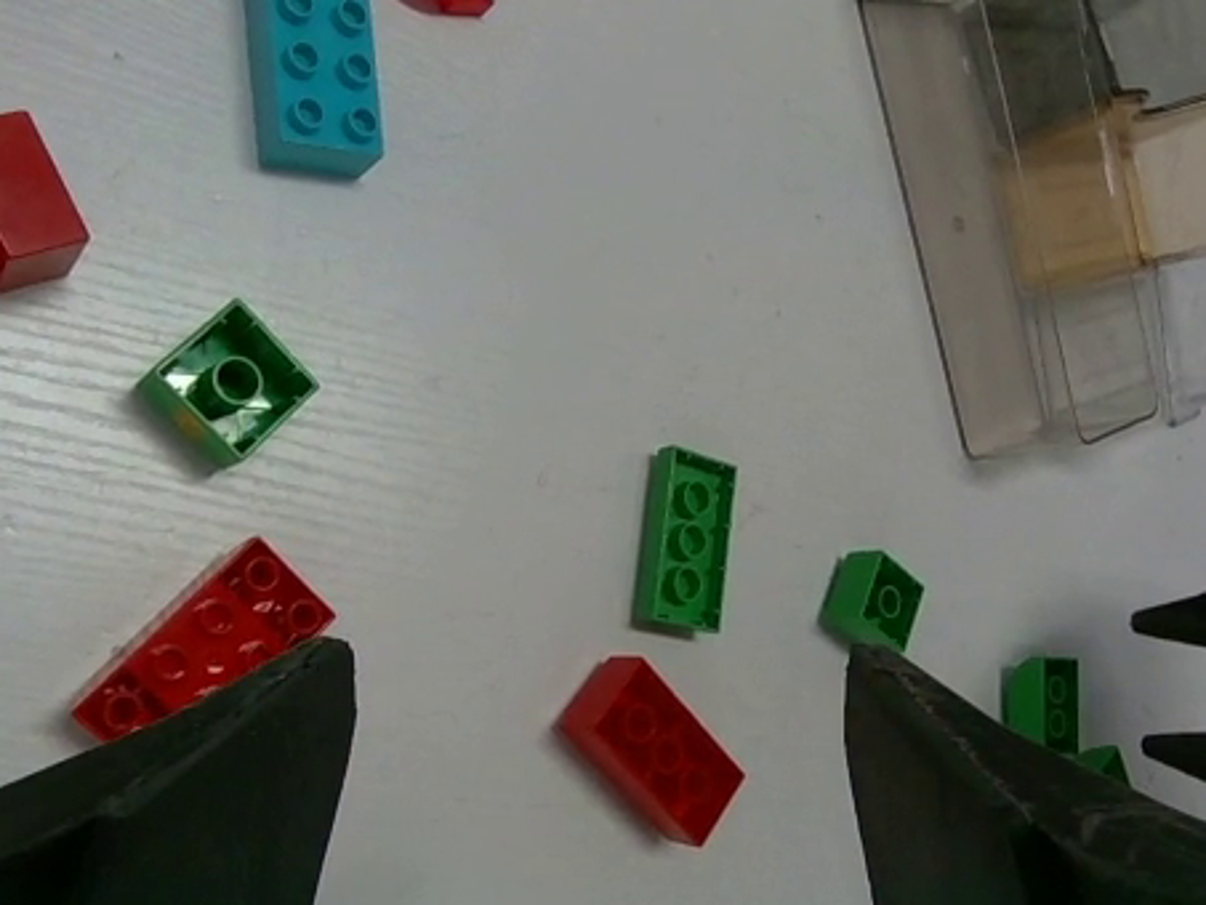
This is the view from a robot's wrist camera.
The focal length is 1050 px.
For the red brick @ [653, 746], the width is 36 millimeters.
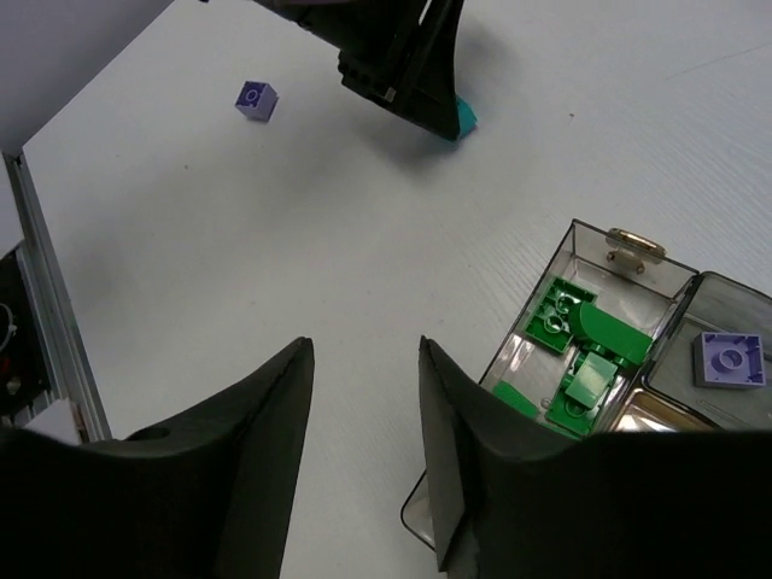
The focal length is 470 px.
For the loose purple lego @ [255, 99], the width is 41 millimeters.
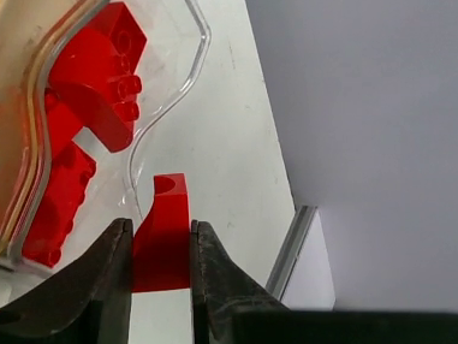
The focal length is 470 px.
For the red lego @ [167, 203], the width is 16 millimeters.
